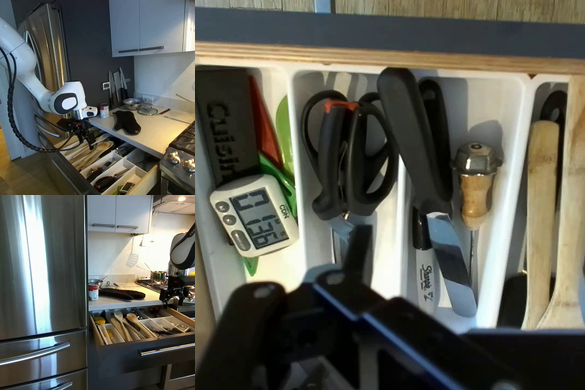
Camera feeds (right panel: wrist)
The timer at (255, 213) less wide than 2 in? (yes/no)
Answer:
no
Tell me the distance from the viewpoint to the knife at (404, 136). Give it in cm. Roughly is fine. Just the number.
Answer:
30
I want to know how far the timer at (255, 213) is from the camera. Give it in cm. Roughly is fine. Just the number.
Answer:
38
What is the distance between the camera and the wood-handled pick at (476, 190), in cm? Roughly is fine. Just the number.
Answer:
35
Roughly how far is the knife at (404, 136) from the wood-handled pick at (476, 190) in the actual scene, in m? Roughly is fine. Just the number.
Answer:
0.09
